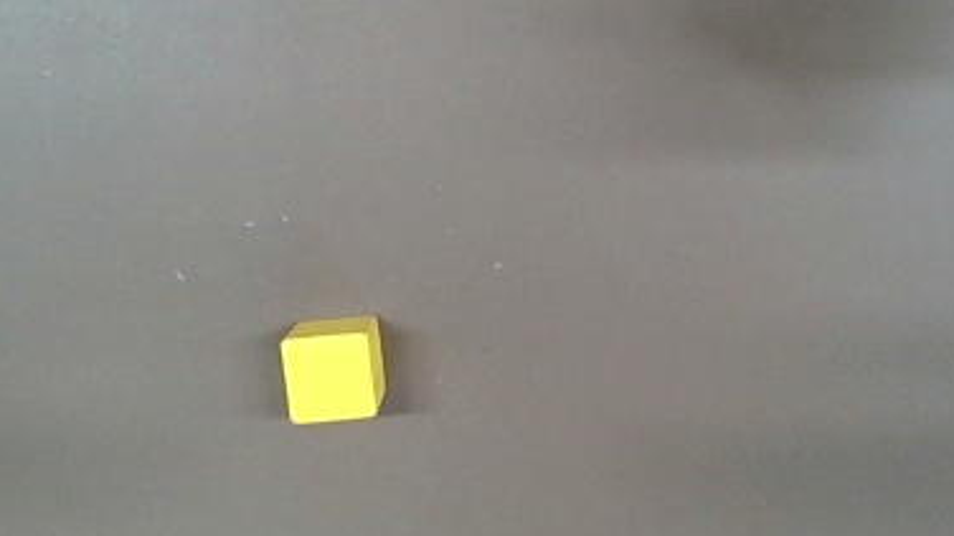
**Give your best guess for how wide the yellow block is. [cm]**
5.4 centimetres

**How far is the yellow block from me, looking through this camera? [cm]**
55.0 centimetres

